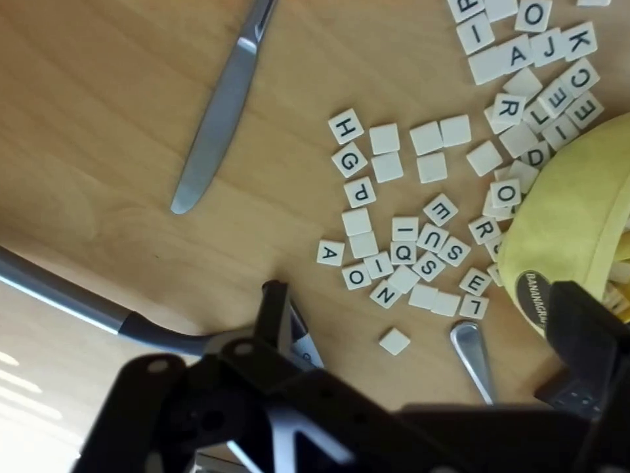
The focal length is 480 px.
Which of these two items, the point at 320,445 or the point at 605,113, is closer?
the point at 320,445

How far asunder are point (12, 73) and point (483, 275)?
361 mm

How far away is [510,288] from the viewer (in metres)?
0.341

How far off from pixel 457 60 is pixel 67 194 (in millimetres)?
293

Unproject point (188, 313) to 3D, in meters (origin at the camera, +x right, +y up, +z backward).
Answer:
(-0.102, -0.063, -0.394)

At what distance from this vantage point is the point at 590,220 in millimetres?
293

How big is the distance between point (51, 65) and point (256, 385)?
32.0cm

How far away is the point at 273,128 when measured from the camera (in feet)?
1.090

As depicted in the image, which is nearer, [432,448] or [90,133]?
[432,448]

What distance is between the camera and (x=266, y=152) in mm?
338

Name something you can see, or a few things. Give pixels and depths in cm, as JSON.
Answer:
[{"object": "wood-grained table", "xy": [72, 131], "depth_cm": 34.7}]

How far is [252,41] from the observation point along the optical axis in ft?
1.015

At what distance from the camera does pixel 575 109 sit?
1.009ft

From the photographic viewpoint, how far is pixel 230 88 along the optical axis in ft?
1.055

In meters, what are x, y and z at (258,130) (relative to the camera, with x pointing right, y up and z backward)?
(-0.039, 0.073, -0.334)

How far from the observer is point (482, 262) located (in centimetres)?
35.4
